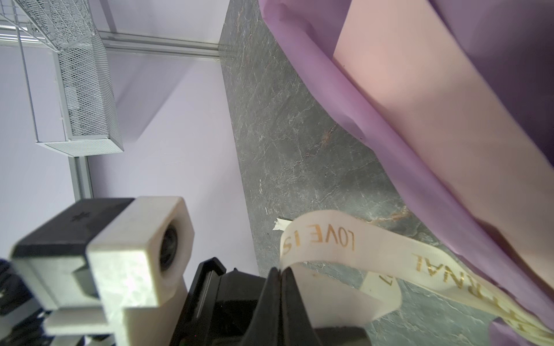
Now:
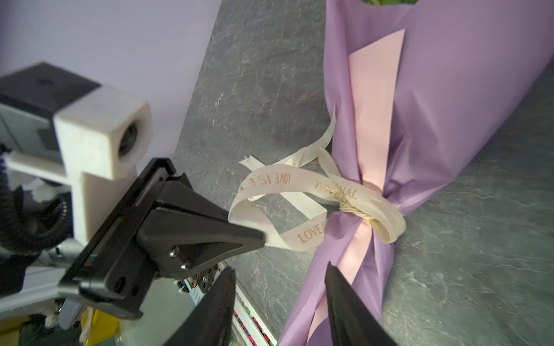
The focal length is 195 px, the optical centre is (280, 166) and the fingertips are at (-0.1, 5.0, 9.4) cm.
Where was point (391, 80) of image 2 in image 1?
[431, 26]
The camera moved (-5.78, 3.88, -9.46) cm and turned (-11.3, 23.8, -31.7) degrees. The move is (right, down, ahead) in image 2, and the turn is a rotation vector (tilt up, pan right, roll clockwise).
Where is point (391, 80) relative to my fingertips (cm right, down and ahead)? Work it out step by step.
In image 1: (431, 26)
Lens distortion: small
Corrected for the turn = (431, 26) rotated by (11.3, -23.8, 31.7) degrees = (389, 79)
Disparity in x = 389 − 391 = -2 px, too small to triangulate
Depth by eye ≈ 17.9 cm
Right of the camera ≈ 10.3 cm
Down from the camera ≈ -7.4 cm
Offset = (right, down, depth) − fingertips = (10.3, -7.4, 17.9) − (-0.1, 5.0, 9.4) = (10.4, -12.4, 8.5) cm
Between the fingers? no
